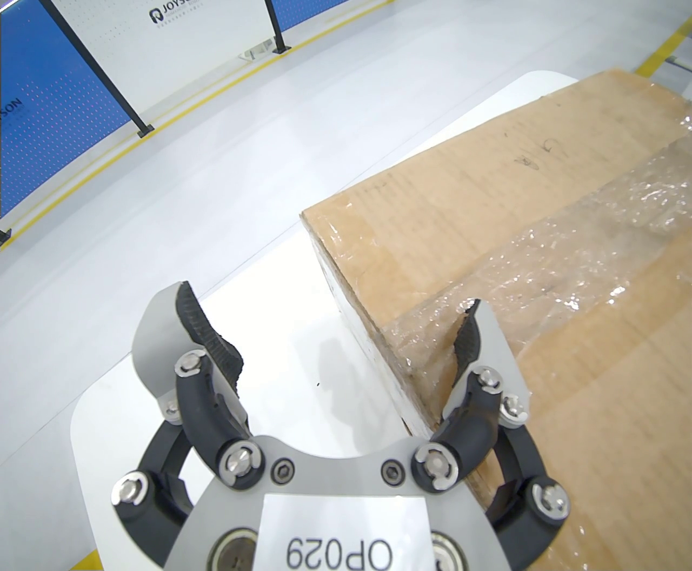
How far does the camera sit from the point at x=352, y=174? About 1.348 metres from the camera.
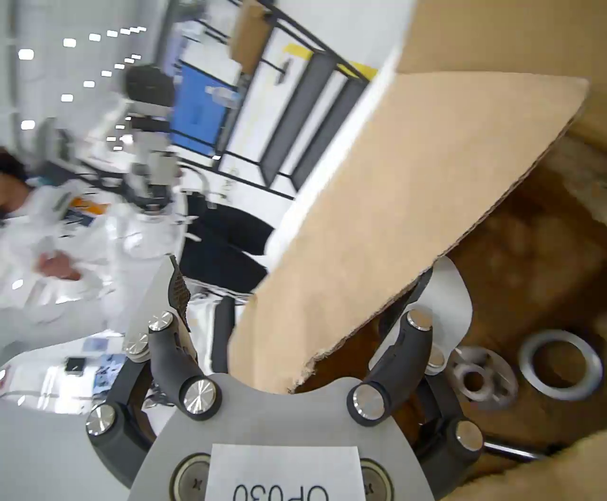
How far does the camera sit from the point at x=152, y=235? About 0.355 metres from the camera.
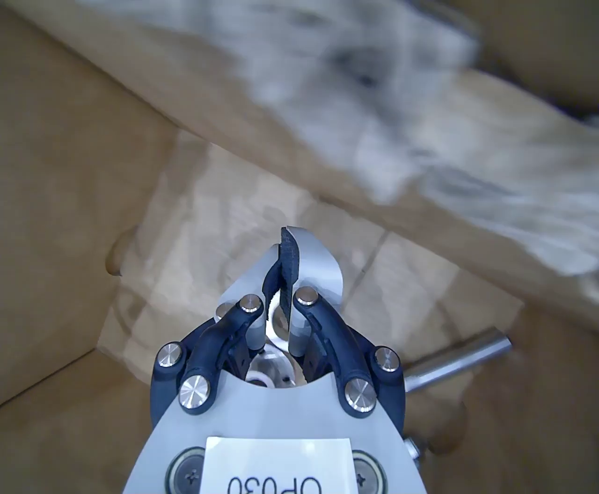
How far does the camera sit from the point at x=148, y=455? About 0.057 metres from the camera.
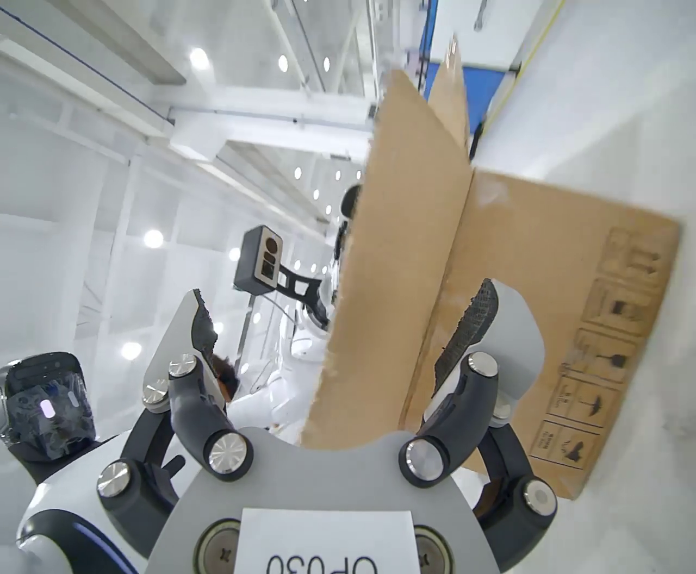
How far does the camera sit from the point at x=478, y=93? About 3.475 metres from the camera.
